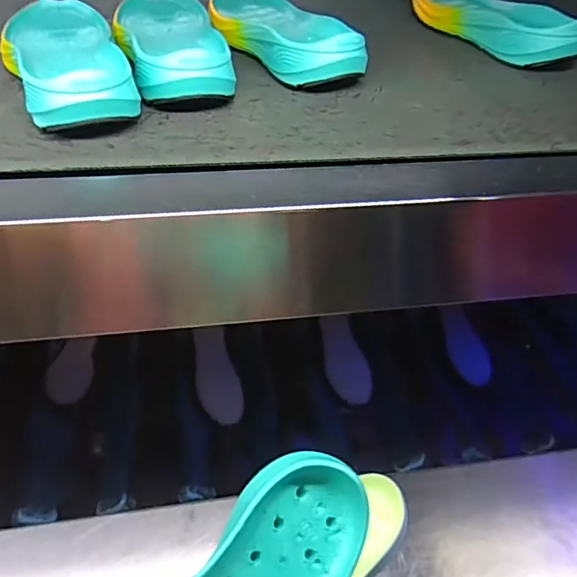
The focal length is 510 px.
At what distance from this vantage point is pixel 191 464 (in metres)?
0.690

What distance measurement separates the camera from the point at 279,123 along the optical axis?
14.55 inches

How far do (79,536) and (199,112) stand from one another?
18.01 inches

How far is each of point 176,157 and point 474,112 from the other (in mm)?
238

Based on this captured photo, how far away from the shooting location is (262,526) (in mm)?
285

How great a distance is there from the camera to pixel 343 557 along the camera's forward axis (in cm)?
28.6

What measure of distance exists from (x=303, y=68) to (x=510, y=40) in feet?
0.711

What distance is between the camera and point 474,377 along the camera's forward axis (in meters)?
0.761

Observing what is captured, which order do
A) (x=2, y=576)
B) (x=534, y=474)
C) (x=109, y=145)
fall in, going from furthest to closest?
1. (x=534, y=474)
2. (x=2, y=576)
3. (x=109, y=145)

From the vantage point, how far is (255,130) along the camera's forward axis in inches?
14.07

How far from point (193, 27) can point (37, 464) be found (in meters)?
0.565

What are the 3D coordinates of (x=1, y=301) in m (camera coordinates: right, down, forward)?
(-0.325, 0.014, 0.564)

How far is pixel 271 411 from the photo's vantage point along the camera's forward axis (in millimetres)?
722

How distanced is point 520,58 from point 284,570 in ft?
1.524

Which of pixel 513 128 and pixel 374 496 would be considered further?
pixel 374 496

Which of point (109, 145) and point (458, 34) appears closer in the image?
point (109, 145)

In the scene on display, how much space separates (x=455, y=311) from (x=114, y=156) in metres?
0.625

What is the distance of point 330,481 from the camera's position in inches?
11.98

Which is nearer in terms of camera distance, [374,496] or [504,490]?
[374,496]

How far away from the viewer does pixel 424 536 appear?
57.1 cm

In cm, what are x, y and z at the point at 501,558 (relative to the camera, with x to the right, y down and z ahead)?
(23.4, 29.8, 57.2)

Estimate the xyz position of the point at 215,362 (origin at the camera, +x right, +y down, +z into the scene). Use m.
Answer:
(-0.105, 0.106, 0.729)

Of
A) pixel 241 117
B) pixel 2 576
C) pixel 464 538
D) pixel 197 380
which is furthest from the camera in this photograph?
pixel 197 380
